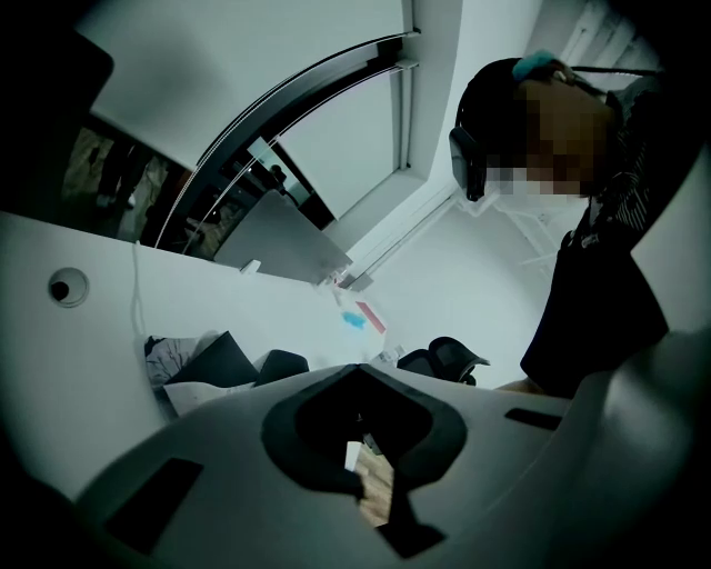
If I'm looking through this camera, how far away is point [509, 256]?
1.82 m
